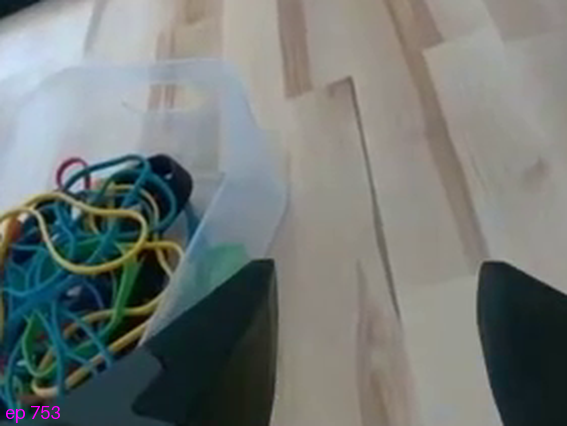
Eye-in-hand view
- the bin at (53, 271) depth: 0.30 meters
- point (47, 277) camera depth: 0.30 meters
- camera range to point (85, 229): 0.31 meters
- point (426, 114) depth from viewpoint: 0.34 meters
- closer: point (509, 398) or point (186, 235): point (509, 398)
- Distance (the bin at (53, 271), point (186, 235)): 0.06 meters
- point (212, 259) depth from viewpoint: 0.32 meters
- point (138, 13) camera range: 0.55 meters
